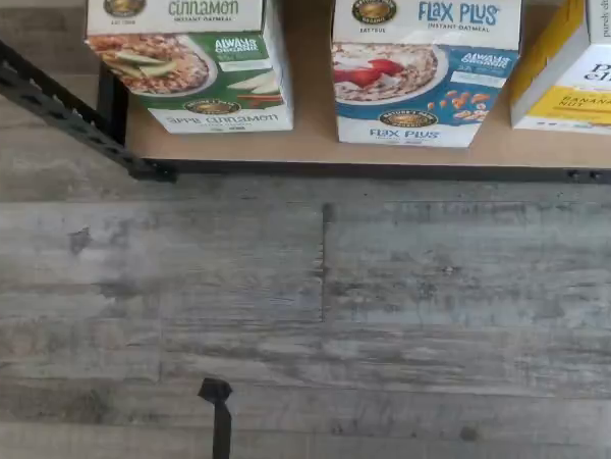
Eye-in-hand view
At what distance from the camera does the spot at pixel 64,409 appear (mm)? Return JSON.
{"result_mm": 684}
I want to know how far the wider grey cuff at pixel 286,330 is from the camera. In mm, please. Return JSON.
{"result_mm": null}
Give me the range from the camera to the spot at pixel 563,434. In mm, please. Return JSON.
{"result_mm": 627}
